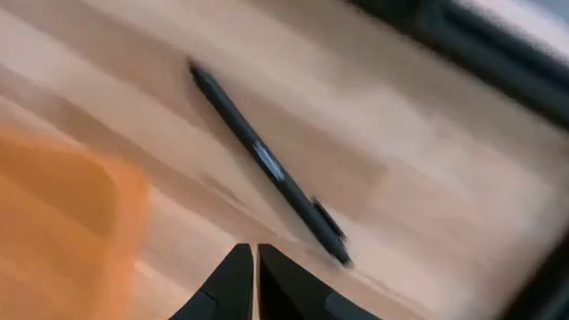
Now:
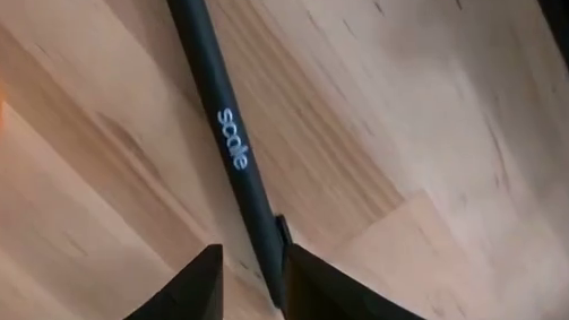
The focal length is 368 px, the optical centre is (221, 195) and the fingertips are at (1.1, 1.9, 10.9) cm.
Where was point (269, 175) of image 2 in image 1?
[299, 178]
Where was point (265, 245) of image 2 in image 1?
[314, 223]
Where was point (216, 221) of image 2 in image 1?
[280, 218]
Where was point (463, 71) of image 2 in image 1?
[385, 84]
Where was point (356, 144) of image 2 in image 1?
[340, 143]
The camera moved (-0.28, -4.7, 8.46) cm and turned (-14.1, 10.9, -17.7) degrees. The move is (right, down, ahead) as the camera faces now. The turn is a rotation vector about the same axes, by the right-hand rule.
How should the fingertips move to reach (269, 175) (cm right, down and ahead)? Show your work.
Same point in image 1: (299, 178)
Lens distortion: small
Corrected for the turn = (299, 178) rotated by (14.1, -10.9, 17.7) degrees = (246, 102)
Parallax in y = 102 - 175 = -73 px
Pixels from centre = 102 - 195 = -93 px
Depth = (focal length × move down - pixels from centre × move ahead) / parallax = (368 × (-4.7) - (-93) × 8.46) / (-73) = (-1729.6 - (-786.78)) / (-73) = -942.82 / (-73) = 12.9 cm
Right of the camera = (x - centre x) × depth / focal length = (269 - 221) × 12.9 / 368 = 1.7 cm
Down from the camera = (y - centre y) × depth / focal length = (175 - 195) × 12.9 / 368 = -0.7 cm
Offset = (right, down, depth) - fingertips = (1.7, -0.7, 12.9) - (1.1, 1.9, 10.9) = (0.6, -2.6, 2.0) cm
Would closing now pinch that exact spot? no
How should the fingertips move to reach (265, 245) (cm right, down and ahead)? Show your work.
Same point in image 1: (314, 223)
Lens distortion: small
Corrected for the turn = (314, 223) rotated by (14.1, -10.9, 17.7) degrees = (244, 149)
Parallax in y = 149 - 245 = -96 px
Pixels from centre = 149 - 195 = -46 px
Depth = (focal length × move down - pixels from centre × move ahead) / parallax = (368 × (-4.7) - (-46) × 8.46) / (-96) = (-1729.6 - (-389.16)) / (-96) = -1340.44 / (-96) = 14.0 cm
Right of the camera = (x - centre x) × depth / focal length = (265 - 221) × 14.0 / 368 = 1.7 cm
Down from the camera = (y - centre y) × depth / focal length = (245 - 195) × 14.0 / 368 = 1.9 cm
Offset = (right, down, depth) - fingertips = (1.7, 1.9, 14.0) - (1.1, 1.9, 10.9) = (0.6, 0.0, 3.1) cm
Would closing now pinch that exact spot? no
